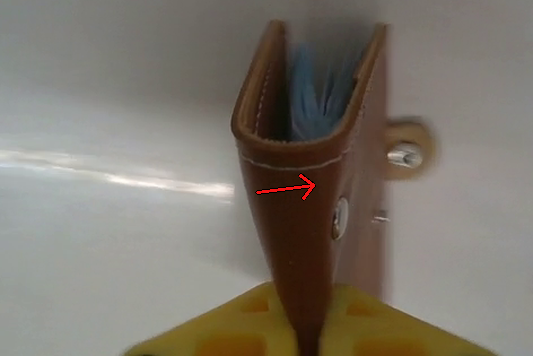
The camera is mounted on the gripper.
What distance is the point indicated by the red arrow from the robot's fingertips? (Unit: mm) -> ~34 mm
